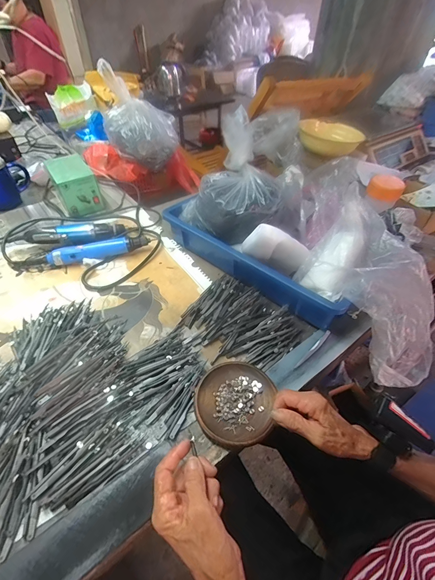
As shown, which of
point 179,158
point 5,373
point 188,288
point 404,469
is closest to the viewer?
point 404,469

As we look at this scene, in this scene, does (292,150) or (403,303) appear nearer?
(403,303)

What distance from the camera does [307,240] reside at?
0.600 m

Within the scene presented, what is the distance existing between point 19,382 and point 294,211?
0.554 m

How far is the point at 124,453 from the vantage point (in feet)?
1.206

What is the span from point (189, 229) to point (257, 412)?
1.235 feet

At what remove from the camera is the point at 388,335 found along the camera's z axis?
0.447 m

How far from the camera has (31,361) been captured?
1.470ft

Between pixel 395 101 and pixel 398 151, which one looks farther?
pixel 395 101

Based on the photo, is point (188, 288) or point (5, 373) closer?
point (5, 373)

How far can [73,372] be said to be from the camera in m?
0.414

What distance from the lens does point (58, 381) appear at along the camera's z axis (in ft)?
1.327

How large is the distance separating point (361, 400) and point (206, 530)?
969mm

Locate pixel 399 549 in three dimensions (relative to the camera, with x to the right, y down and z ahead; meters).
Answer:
(0.185, 0.265, 0.302)

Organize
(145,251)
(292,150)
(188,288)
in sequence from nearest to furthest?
(188,288) < (145,251) < (292,150)

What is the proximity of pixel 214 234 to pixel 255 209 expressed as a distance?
0.100 metres

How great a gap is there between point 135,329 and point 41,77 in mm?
1856

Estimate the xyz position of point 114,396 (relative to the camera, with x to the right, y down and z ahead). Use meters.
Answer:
(-0.141, 0.147, 0.407)

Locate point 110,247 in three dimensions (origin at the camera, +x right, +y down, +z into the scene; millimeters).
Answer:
(-232, -92, 643)

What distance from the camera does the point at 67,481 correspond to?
342 millimetres

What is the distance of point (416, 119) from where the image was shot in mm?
1230

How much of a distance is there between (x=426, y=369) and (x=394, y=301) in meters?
0.192

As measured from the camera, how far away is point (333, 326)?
0.516 m
